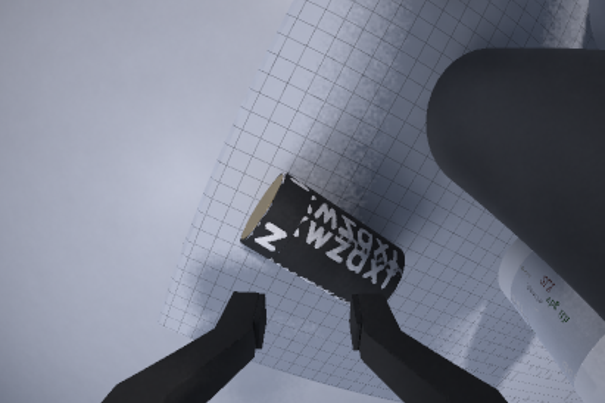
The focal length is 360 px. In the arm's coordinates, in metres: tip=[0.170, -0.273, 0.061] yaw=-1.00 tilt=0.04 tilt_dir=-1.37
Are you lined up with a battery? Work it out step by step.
Battery: at (321, 241)
Going straight down, the gripper lands at: (305, 265)
Offset right in the picture ≈ 0.006 m
Offset up in the picture ≈ 0.009 m
Picture right, in the arm's axes = (cos(yaw), sin(yaw)) = (cos(-1.00), sin(-1.00)) = (0.540, -0.841)
Picture up, in the arm's axes = (-sin(yaw), cos(yaw)) = (0.841, 0.540)
Move = offset right × picture right + offset up × picture up = 0.006 × (0.540, -0.841) + 0.009 × (0.841, 0.540) = (0.011, 0.000) m
New position = tip + move = (0.170, -0.273) + (0.011, 0.000) = (0.181, -0.273) m
Distance to move = √(0.011² + 0.000²) = 0.011 m
Lined up (within 0.02 m)? 0.011 < 0.02, so yes
